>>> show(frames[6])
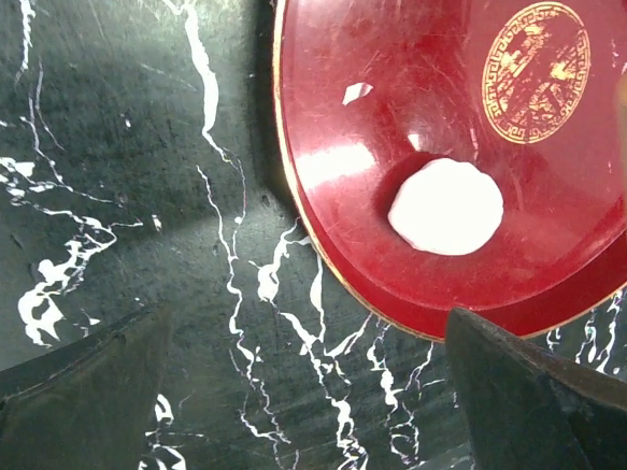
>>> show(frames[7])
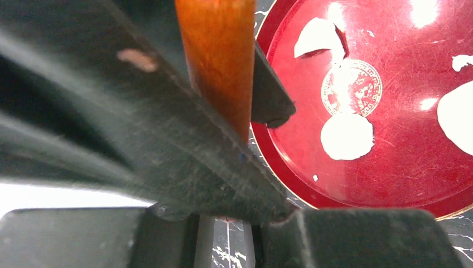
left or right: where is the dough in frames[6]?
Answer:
right
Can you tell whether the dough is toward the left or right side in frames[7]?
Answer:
right
